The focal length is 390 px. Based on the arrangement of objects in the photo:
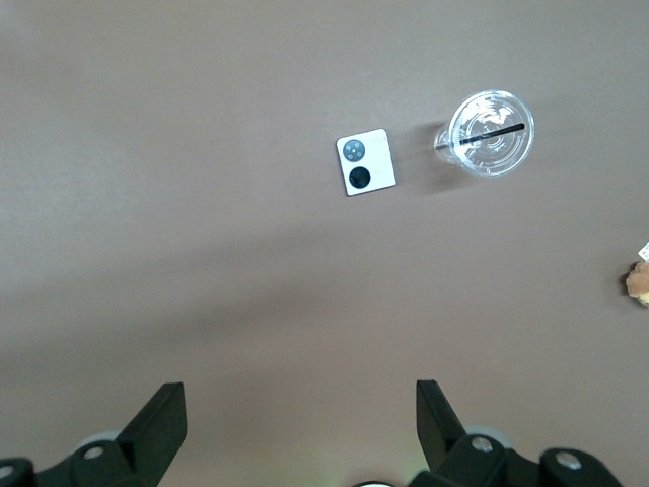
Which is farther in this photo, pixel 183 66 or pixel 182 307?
pixel 182 307

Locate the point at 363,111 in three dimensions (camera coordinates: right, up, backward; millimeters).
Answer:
(54, 197, -578)

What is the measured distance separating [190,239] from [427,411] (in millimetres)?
551

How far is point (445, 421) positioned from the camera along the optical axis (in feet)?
0.384

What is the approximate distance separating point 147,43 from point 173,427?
596 mm

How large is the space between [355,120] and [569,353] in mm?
512

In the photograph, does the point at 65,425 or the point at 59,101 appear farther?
the point at 65,425

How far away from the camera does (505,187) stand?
0.593 meters

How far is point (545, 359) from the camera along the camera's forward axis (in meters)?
0.642

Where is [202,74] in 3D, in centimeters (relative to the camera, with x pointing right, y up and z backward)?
(-18.3, 25.1, -57.4)

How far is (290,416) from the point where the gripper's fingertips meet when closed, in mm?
562

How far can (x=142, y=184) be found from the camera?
1.985ft

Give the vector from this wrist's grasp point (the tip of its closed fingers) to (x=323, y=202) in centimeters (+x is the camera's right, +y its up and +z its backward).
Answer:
(0.6, 12.5, -44.0)

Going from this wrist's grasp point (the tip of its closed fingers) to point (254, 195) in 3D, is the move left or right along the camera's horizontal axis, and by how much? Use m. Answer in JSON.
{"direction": "left", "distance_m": 0.101}

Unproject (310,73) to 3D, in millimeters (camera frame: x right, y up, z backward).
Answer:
(-23, 250, -569)

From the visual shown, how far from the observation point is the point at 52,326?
2.133ft

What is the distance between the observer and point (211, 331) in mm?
647

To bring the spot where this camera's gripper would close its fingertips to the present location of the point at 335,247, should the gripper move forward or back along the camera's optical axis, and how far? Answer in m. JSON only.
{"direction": "forward", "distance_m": 0.452}

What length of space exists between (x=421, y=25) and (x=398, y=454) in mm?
688

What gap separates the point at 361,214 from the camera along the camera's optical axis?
606mm

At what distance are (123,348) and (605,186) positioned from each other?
0.812 metres

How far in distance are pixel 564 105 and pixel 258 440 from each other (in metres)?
0.729

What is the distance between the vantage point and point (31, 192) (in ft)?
2.004

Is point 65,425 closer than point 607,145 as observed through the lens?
No

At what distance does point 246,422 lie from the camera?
0.676 meters
